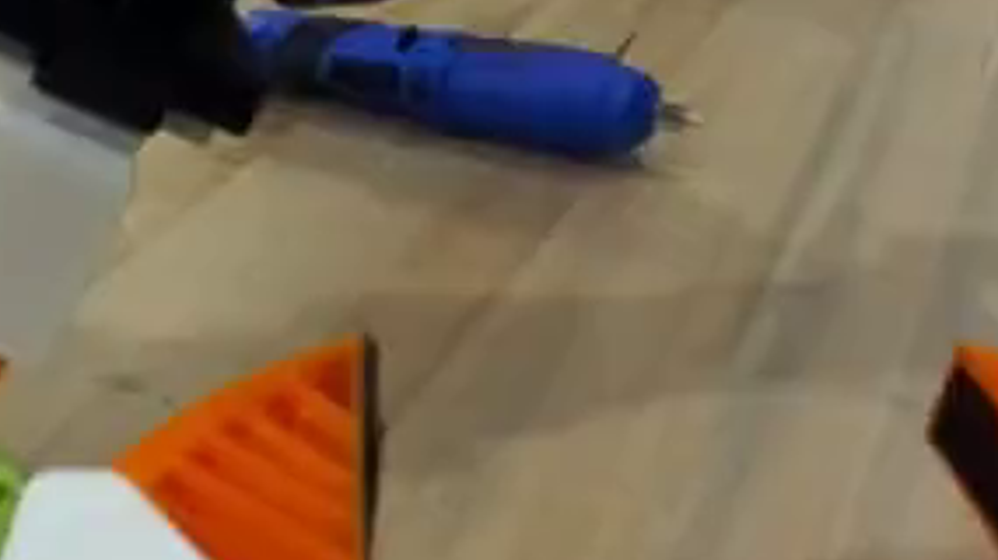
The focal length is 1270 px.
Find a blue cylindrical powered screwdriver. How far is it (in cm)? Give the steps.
Position in the image: (541, 96)
Edge pixels: (443, 132), (460, 32)
Size in the image = sqrt((460 - 443)**2 + (132 - 32)**2) = 101 px
Real size ~ 4.6 cm
Depth = focal length * real size / size in the image = 1270 * 4.6 / 101 = 57.8 cm
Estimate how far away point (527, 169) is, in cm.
57.5
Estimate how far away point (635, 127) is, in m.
0.559
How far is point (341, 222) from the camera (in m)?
0.535
